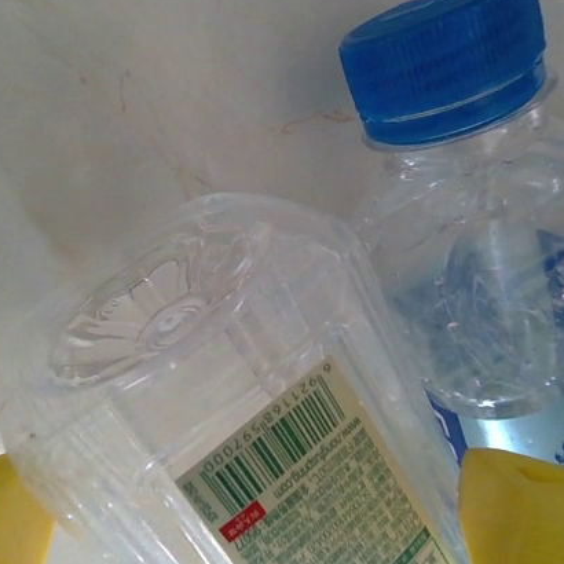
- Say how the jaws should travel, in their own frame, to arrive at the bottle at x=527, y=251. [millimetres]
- right 46 millimetres, up 36 millimetres, forward 15 millimetres
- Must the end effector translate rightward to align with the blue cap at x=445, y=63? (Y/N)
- Y
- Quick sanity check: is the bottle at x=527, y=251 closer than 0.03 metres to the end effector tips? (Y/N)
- N
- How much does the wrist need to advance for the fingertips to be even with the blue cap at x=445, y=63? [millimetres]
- 15 millimetres
